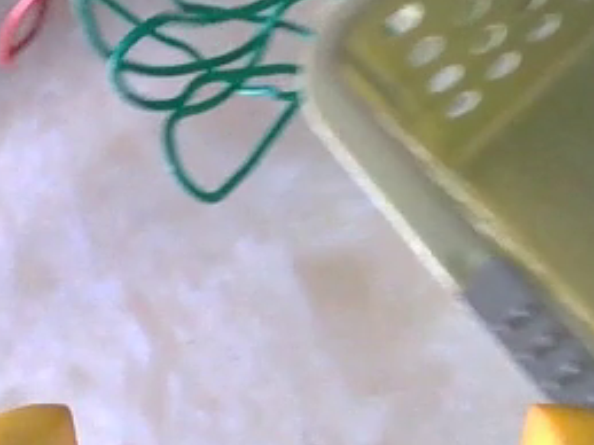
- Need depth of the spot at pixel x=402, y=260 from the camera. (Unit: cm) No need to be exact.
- 26 cm
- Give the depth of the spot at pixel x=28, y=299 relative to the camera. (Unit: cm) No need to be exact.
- 32 cm
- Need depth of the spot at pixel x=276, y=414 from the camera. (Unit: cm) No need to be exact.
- 27 cm
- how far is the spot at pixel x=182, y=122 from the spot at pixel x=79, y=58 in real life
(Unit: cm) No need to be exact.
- 6 cm
